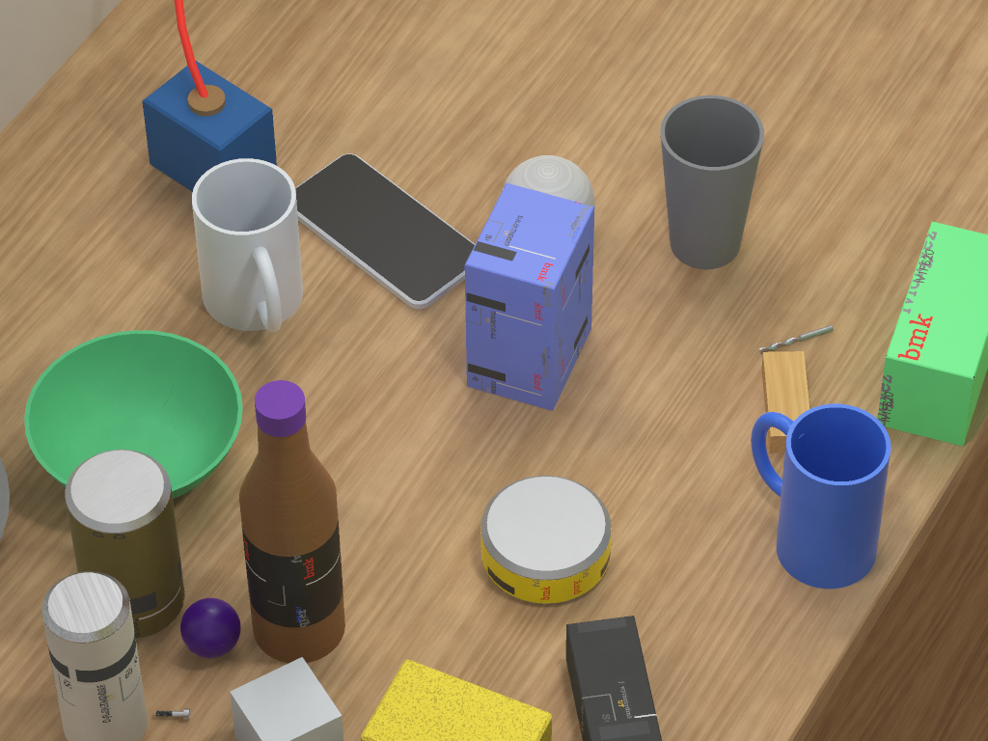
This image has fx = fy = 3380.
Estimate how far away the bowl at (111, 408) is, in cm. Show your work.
True size ≈ 14.3 cm
Edges: (28, 400), (240, 422)
Size in pixels = sqrt((240 - 28)^2 + (422 - 400)^2) = 213 px
Depth = focal length * true size / size in pixels = 3380 * 14.3 / 213 = 226.9 cm
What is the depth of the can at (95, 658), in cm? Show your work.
True size ≈ 5.2 cm
Edges: (52, 665), (137, 652)
Size in pixels = sqrt((137 - 52)^2 + (665 - 652)^2) = 86 px
Depth = focal length * true size / size in pixels = 3380 * 5.2 / 86 = 204.4 cm
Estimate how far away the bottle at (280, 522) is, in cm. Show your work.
True size ≈ 5.9 cm
Edges: (242, 525), (338, 518)
Size in pixels = sqrt((338 - 242)^2 + (525 - 518)^2) = 96 px
Depth = focal length * true size / size in pixels = 3380 * 5.9 / 96 = 207.7 cm
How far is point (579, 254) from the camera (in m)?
2.25
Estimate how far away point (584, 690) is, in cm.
210.9
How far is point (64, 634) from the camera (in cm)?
202.5
